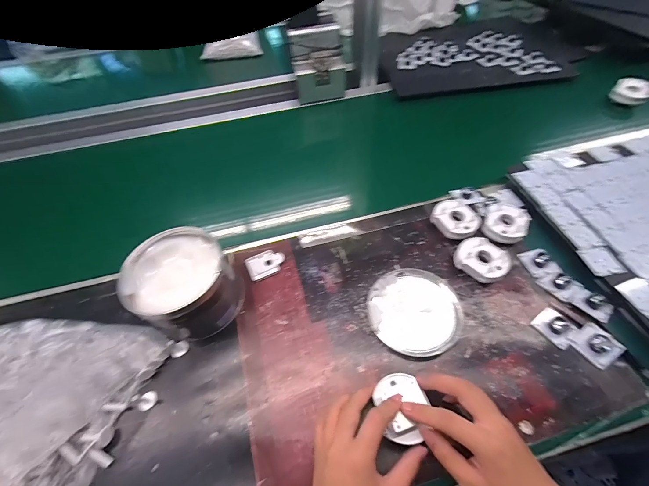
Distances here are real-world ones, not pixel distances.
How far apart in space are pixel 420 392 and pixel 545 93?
80.4 cm

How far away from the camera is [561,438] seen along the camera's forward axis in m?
0.340

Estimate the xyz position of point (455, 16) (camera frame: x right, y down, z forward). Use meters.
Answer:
(0.433, -0.750, 0.978)

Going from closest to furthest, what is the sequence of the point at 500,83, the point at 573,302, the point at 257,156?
the point at 573,302 < the point at 500,83 < the point at 257,156

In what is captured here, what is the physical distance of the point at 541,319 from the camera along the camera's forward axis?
1.351 feet

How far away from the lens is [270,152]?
3.525 feet

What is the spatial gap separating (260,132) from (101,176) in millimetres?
789

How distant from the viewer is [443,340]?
406 millimetres

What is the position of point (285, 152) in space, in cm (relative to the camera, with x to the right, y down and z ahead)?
(-14.0, -32.4, 105.5)

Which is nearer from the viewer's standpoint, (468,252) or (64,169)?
(468,252)

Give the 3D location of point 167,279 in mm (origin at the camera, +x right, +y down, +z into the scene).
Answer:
(-214, 49, 404)

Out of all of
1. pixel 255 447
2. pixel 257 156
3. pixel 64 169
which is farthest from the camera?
pixel 64 169

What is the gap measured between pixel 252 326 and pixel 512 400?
1.143ft

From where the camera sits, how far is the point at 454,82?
771 millimetres

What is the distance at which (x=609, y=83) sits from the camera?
2.353 ft

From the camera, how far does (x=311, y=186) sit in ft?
3.533

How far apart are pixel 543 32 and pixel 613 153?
71.4 cm

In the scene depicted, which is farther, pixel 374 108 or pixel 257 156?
pixel 257 156

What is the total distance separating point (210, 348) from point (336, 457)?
0.234m

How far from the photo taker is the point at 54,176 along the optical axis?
1232 mm

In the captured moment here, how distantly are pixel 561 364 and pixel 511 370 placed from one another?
6.5 centimetres

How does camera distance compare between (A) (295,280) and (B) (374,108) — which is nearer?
(A) (295,280)

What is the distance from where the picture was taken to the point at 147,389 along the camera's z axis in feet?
1.273
